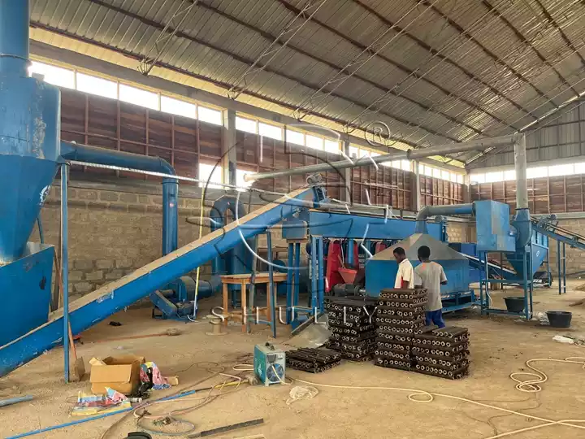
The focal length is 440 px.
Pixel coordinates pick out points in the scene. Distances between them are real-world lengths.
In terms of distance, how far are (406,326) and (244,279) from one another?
134 inches

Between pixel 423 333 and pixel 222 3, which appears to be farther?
pixel 222 3

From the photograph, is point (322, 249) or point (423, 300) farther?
point (322, 249)

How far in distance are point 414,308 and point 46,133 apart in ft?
16.2

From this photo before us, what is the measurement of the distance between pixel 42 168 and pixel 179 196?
332 inches

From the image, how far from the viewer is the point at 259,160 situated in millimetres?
16156

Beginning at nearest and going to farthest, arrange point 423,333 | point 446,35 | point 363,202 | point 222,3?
1. point 423,333
2. point 222,3
3. point 446,35
4. point 363,202

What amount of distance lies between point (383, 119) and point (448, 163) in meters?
9.19

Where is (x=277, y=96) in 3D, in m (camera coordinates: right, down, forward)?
(-0.55, -4.47, 16.02)

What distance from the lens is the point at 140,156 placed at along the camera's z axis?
395 inches

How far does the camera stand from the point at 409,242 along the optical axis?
379 inches

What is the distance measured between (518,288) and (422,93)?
9117mm

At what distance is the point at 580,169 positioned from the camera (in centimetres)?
2425

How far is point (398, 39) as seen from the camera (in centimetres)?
1507

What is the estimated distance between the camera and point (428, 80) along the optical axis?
17.9m

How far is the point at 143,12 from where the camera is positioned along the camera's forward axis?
36.9 ft

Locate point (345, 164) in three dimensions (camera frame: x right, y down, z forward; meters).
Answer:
(1.21, -1.25, 10.05)

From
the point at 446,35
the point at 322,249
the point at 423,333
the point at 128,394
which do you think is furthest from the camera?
the point at 446,35

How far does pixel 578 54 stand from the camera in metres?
20.1

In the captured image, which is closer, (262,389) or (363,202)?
(262,389)

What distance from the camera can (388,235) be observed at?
1012 centimetres

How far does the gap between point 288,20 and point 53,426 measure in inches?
467

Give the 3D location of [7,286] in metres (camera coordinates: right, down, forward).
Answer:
(-3.03, 0.71, 4.70)
